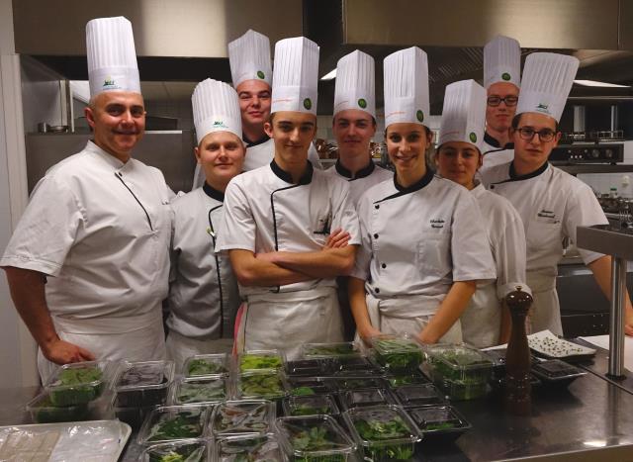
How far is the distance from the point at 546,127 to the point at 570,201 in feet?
1.13

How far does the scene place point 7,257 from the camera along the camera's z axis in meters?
1.77

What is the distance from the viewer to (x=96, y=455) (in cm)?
107

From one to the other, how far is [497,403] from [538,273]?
1.32 metres

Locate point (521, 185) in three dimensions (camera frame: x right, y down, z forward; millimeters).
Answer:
(940, -208, 2525)

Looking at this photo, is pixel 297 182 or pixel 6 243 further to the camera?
pixel 6 243

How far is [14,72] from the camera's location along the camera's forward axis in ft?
8.59

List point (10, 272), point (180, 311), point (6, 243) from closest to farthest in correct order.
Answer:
point (10, 272)
point (180, 311)
point (6, 243)

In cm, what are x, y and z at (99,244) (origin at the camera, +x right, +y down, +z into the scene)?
(-75, 5, 191)

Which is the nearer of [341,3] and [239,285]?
[239,285]

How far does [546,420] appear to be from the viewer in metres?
1.21

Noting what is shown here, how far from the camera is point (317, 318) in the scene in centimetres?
200

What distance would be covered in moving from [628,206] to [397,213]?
2.55 metres

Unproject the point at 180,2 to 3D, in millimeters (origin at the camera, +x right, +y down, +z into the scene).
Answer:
(-669, -1124, 2711)

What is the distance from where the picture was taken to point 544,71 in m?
2.46

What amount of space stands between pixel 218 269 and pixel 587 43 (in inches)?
90.1

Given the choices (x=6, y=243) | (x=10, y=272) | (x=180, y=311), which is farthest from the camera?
(x=6, y=243)

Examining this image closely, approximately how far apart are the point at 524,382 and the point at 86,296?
1433mm

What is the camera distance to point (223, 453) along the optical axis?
3.35 feet

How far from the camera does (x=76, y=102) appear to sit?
495 cm

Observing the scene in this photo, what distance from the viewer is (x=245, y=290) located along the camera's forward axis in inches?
78.8

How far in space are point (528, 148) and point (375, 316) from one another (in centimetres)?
110

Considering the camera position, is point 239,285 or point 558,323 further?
point 558,323
